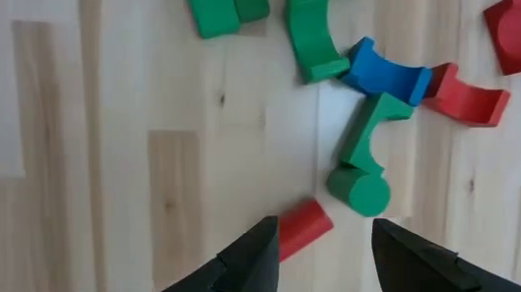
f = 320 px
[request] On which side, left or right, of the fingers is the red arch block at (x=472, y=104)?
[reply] In the photo, the red arch block at (x=472, y=104) is found to the right of the gripper.
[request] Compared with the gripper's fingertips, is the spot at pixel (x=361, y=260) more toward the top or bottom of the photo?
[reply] The spot at pixel (x=361, y=260) is closer to the bottom edge than the gripper's fingertips.
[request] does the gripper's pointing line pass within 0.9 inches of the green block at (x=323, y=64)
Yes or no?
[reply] no
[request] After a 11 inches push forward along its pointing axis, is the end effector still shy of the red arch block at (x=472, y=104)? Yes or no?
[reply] no
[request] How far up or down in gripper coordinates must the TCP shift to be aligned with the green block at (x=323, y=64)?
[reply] In gripper coordinates, the vertical correction needed to align with the green block at (x=323, y=64) is 2.0 inches up.
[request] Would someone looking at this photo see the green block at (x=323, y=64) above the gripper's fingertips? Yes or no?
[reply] Yes.
